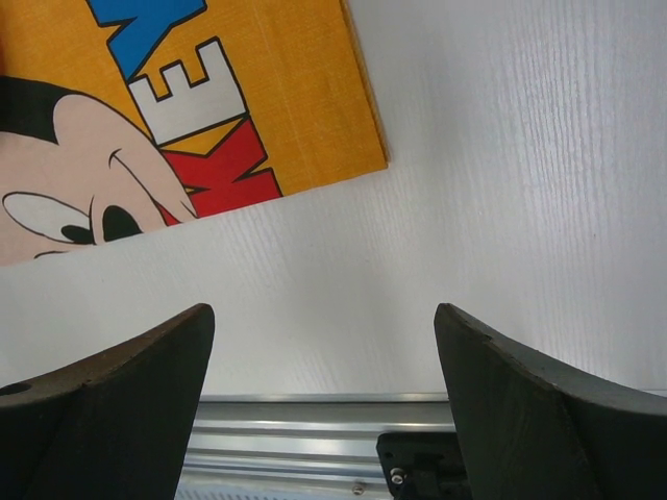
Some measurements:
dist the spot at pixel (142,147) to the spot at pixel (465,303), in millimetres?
233
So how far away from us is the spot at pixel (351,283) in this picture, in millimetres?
275
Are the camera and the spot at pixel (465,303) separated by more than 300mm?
no
